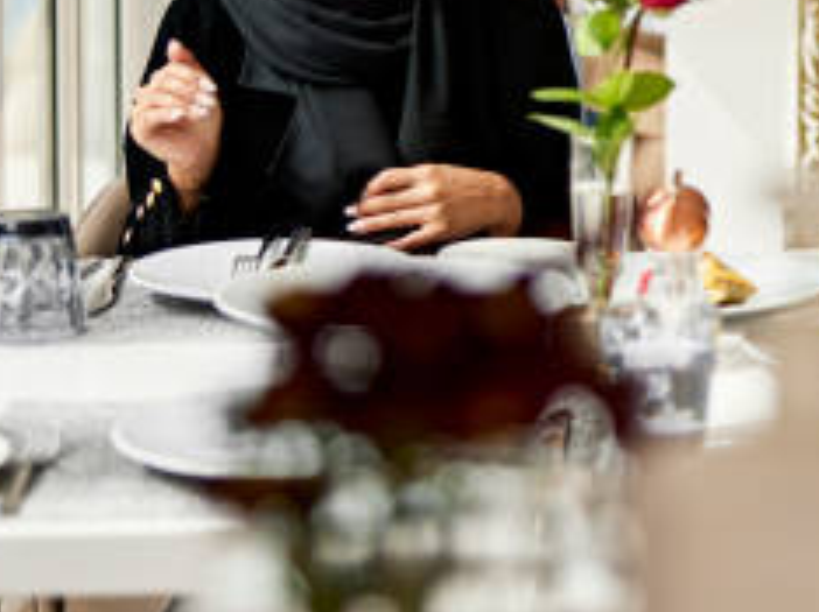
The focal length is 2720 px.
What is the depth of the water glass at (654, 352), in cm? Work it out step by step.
Edge pixels: (664, 252), (654, 433)
Real size: about 12.6 cm
Size in the image = sqrt((664 - 654)^2 + (433 - 252)^2) = 181 px
Depth = focal length * real size / size in the image = 2720 * 12.6 / 181 = 189.3 cm
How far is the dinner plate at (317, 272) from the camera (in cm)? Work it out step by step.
Edge pixels: (211, 302), (423, 261)
Real size: about 18.5 cm
Size in the image = sqrt((423 - 211)^2 + (302 - 261)^2) = 216 px
Depth = focal length * real size / size in the image = 2720 * 18.5 / 216 = 233.0 cm
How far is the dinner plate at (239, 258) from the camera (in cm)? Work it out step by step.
Edge pixels: (127, 282), (398, 253)
Real size: about 24.2 cm
Size in the image = sqrt((398 - 127)^2 + (282 - 253)^2) = 273 px
Depth = focal length * real size / size in the image = 2720 * 24.2 / 273 = 241.1 cm
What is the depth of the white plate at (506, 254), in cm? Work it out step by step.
Edge pixels: (434, 257), (576, 257)
Real size: about 12.9 cm
Size in the image = 576 - 434 = 142 px
Depth = focal length * real size / size in the image = 2720 * 12.9 / 142 = 247.1 cm
